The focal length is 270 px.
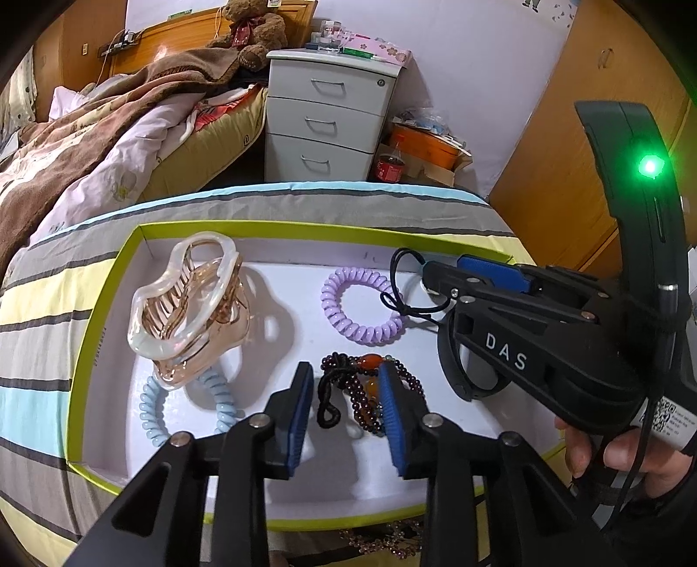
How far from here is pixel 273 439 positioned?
0.071 meters

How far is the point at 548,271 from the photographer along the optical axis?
0.134 m

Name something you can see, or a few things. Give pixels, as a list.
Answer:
- dark bead bracelet (370,392)
- white tray (112,316)
- lilac coil tie (361,306)
- pale blue coil tie (149,410)

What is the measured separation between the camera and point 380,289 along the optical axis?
0.172 metres

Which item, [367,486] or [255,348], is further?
[255,348]

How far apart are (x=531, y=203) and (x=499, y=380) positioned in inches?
37.58

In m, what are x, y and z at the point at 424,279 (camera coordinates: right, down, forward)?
(0.052, -0.013, 0.168)

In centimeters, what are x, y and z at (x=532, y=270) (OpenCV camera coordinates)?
(11.7, -1.8, 13.6)

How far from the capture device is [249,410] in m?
0.118

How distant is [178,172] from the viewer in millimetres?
503

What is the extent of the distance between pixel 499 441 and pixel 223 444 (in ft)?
0.271

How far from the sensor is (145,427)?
9.6 centimetres

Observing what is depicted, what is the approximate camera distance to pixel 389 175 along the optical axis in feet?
2.982

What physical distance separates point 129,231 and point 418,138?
1038 mm

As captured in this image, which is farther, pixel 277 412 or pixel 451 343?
pixel 451 343

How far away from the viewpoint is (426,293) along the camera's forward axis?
182mm

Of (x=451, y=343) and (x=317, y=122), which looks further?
(x=317, y=122)

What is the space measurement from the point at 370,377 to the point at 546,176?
1.004m
